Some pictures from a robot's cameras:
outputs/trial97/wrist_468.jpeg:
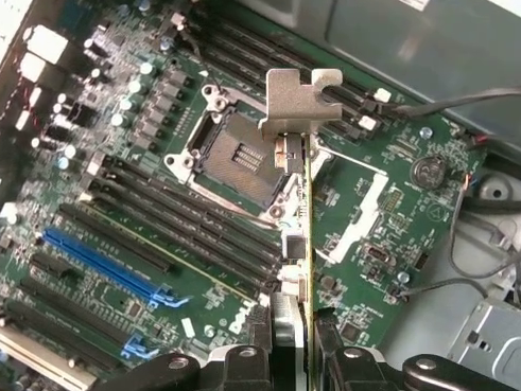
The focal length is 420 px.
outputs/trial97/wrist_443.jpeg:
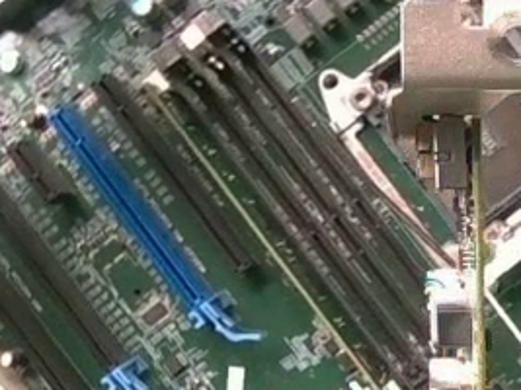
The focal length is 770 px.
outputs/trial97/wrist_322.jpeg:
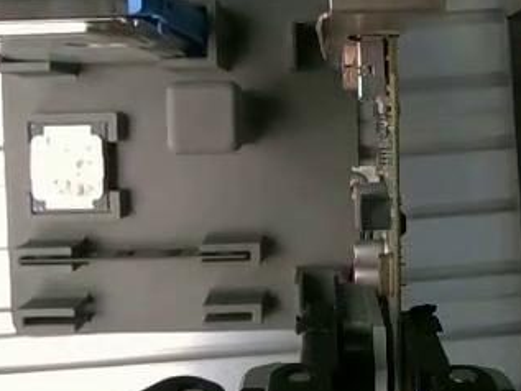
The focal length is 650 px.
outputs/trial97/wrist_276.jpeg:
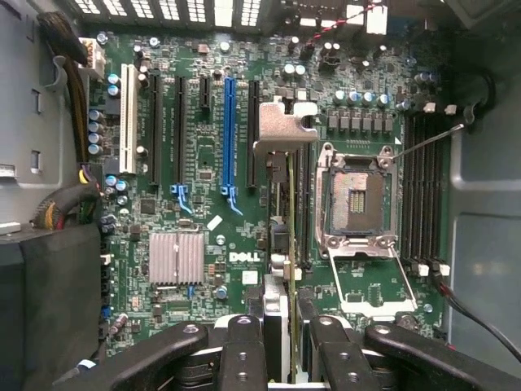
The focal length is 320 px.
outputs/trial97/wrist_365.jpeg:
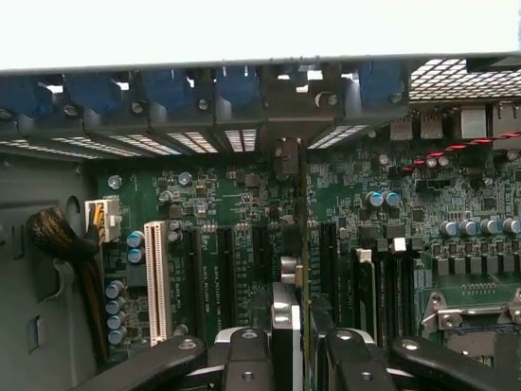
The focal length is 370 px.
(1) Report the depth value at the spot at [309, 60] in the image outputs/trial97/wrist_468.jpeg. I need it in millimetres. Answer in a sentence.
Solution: It's roughly 286 mm from the lens.
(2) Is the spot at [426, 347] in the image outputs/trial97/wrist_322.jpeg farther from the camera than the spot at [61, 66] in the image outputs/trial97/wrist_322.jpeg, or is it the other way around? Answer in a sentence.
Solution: It would be the spot at [61, 66] in the image outputs/trial97/wrist_322.jpeg.
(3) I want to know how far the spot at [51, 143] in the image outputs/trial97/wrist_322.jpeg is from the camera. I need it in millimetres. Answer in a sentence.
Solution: Its depth is about 397 mm.
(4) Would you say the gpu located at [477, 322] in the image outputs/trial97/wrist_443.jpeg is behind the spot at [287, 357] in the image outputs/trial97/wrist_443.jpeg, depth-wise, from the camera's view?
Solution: No
